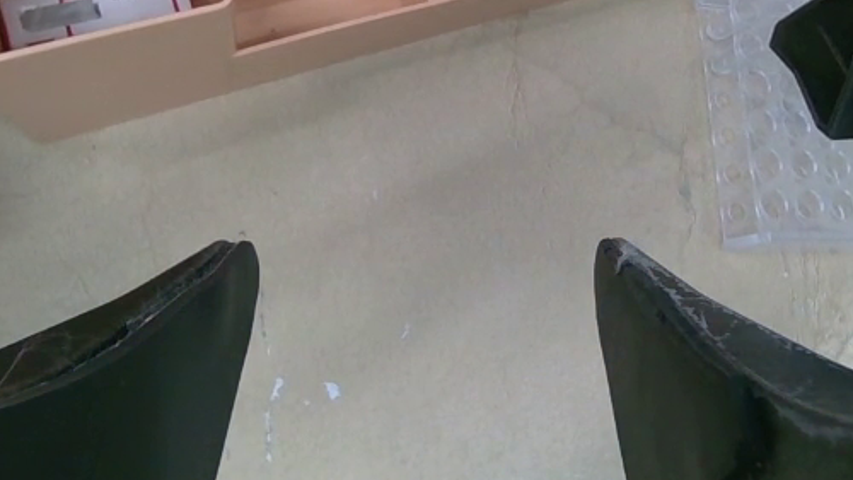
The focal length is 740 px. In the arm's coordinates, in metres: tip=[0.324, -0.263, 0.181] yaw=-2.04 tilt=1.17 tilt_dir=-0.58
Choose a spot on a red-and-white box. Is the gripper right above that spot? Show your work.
Red-and-white box: pixel (94, 4)
Going straight down, the gripper lands at: (340, 318)
Error right in the picture ≈ -0.105 m
Error up in the picture ≈ 0.117 m
Picture right, in the arm's axes = (cos(yaw), sin(yaw)) = (cos(-2.04), sin(-2.04)) = (-0.452, -0.892)
Picture up, in the arm's axes = (-sin(yaw), cos(yaw)) = (0.892, -0.452)
Move = error right × picture right + error up × picture up = -0.105 × (-0.452, -0.892) + 0.117 × (0.892, -0.452) = (0.152, 0.041) m
New position = tip + move = (0.324, -0.263) + (0.152, 0.041) = (0.476, -0.222) m
Length of the move = √(0.152² + 0.041²) = 0.157 m
Lined up (within 0.02 m)? 0.157 ≥ 0.02, so no
